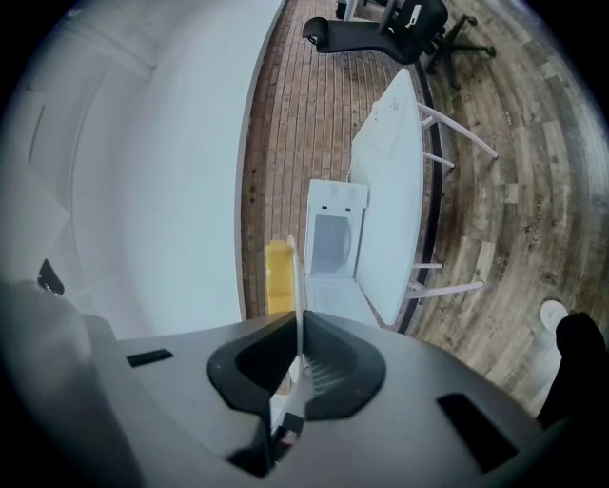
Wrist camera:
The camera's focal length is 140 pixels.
* **the plate at [296, 275] range from camera:** 11.1 centimeters
* **the plate at [296, 275] / point [404, 177] distance:** 40.3 centimeters
* **distance camera to point [255, 251]:** 95.7 centimeters
* **farther from viewpoint point [404, 177] vs point [209, 314]:** Point [209, 314]
